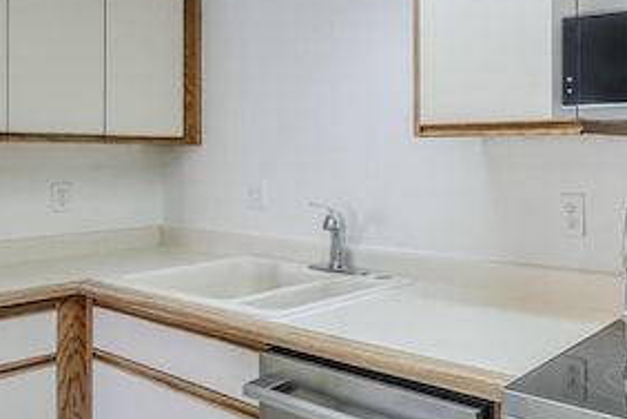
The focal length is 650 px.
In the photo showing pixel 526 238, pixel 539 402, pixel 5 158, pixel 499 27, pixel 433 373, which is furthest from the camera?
pixel 5 158

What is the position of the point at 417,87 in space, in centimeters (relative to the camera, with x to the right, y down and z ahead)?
(27, -31, 161)

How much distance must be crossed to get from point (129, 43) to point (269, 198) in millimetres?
815

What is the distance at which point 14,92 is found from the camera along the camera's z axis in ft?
7.95

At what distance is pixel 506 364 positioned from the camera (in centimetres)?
116

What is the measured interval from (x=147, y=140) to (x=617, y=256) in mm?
1903

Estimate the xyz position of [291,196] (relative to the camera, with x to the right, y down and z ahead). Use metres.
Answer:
(-0.06, -0.05, 2.46)

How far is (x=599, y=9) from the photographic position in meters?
1.19

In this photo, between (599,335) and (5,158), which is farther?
(5,158)

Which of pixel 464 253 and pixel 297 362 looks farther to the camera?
pixel 464 253

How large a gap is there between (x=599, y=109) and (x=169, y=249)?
7.02 feet

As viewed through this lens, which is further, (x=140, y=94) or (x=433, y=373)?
(x=140, y=94)

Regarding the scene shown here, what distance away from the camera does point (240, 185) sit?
270cm

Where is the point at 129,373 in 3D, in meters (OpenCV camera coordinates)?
(-0.50, 0.46, 2.06)

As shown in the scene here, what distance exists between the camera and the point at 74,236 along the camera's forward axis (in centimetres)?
288

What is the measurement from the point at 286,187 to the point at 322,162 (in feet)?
0.69

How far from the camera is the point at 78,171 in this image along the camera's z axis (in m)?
2.89

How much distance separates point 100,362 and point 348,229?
0.84 meters

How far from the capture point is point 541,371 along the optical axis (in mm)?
1101

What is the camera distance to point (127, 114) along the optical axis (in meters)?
2.69

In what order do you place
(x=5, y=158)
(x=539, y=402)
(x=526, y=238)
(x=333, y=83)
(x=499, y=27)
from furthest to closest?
1. (x=5, y=158)
2. (x=333, y=83)
3. (x=526, y=238)
4. (x=499, y=27)
5. (x=539, y=402)

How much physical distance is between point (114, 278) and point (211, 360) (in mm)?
644

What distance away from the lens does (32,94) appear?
2460 millimetres
